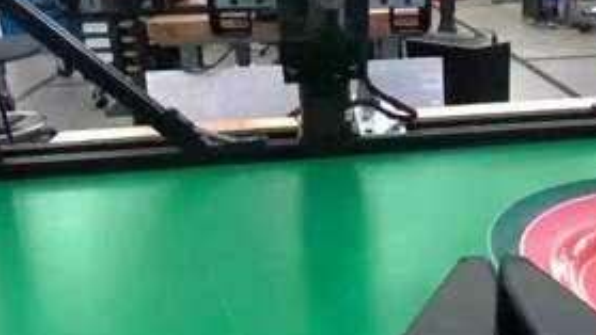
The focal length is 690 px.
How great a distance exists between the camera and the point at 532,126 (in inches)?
28.81

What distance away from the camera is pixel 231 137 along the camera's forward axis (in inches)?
30.07

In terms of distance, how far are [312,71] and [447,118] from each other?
0.173 m

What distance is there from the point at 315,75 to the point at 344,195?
152 millimetres

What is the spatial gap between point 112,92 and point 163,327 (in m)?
0.387

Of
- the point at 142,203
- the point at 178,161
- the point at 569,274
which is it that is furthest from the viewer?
the point at 178,161

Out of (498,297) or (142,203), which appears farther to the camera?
(142,203)

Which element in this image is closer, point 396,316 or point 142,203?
point 396,316

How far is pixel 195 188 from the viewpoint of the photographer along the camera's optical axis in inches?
26.78

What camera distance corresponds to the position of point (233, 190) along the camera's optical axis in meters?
0.664

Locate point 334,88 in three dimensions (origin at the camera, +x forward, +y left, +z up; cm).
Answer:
(73.7, -4.0, 8.2)

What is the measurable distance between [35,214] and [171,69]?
144.6 cm

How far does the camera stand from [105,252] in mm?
567

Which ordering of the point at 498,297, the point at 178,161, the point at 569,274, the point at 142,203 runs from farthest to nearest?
1. the point at 178,161
2. the point at 142,203
3. the point at 569,274
4. the point at 498,297

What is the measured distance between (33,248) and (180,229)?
0.369ft

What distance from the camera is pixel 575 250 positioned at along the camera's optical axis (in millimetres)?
411

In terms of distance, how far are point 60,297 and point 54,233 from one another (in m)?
0.119

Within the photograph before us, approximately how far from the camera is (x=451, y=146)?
0.726 meters

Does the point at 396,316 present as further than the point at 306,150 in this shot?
No

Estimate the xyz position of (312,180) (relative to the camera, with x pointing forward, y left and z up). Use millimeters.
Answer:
(675, -16, -12)

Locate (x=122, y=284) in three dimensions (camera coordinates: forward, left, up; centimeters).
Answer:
(51.3, 12.0, -8.3)

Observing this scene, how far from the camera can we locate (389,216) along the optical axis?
0.575 meters

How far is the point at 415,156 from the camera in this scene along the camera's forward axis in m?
0.708
